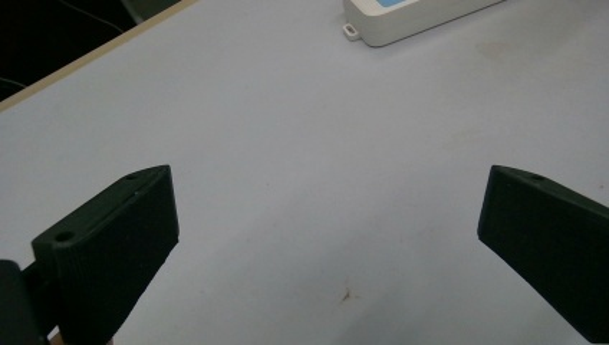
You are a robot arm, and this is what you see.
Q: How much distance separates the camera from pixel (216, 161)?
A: 22.1 centimetres
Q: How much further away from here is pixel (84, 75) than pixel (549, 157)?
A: 18.8 centimetres
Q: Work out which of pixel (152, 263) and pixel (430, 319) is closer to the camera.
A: pixel (152, 263)
